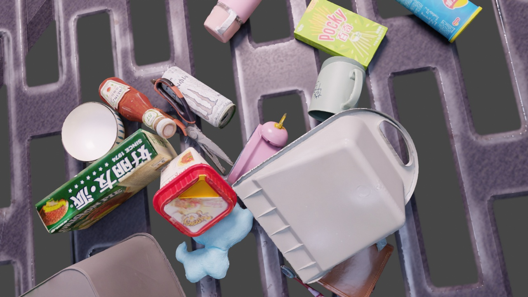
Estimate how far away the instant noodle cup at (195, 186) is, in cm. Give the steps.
Endpoints: (163, 168), (217, 223)
True span ≈ 13.4 cm
Apparent span = √((217 - 163)² + (223 - 168)²) = 77 px
Focal length ≈ 380 px
Distance = focal length · true span / apparent span = 380 · 13.4 / 77 = 66.1 cm
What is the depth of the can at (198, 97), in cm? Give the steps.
Endpoints: (163, 74), (231, 119)
True span ≈ 15.6 cm
Apparent span = √((231 - 163)² + (119 - 74)²) = 82 px
Distance = focal length · true span / apparent span = 380 · 15.6 / 82 = 72.3 cm
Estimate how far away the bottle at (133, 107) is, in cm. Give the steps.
Endpoints: (102, 81), (173, 135)
True span ≈ 16.6 cm
Apparent span = √((173 - 102)² + (135 - 81)²) = 89 px
Distance = focal length · true span / apparent span = 380 · 16.6 / 89 = 70.9 cm
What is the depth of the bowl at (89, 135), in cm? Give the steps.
Endpoints: (61, 132), (124, 132)
True span ≈ 12.5 cm
Apparent span = 124 - 61 = 63 px
Distance = focal length · true span / apparent span = 380 · 12.5 / 63 = 75.4 cm
